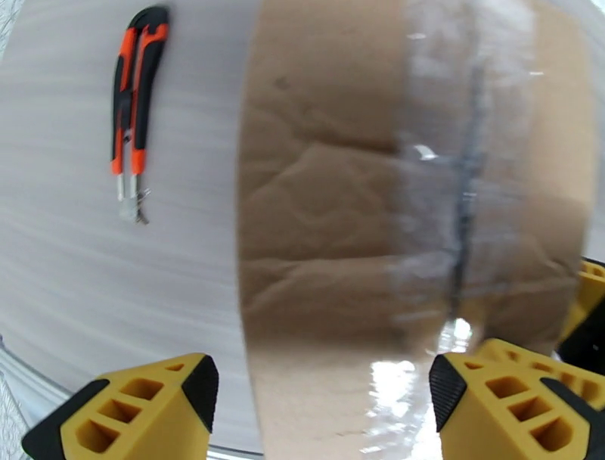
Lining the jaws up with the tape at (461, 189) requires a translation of 1.7 in right and 2.0 in up.
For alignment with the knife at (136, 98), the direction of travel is left.
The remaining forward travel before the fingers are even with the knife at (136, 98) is 6.7 in.
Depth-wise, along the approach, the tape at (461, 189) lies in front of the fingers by 1.0 in.
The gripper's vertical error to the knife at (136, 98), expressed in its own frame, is 2.9 in up.
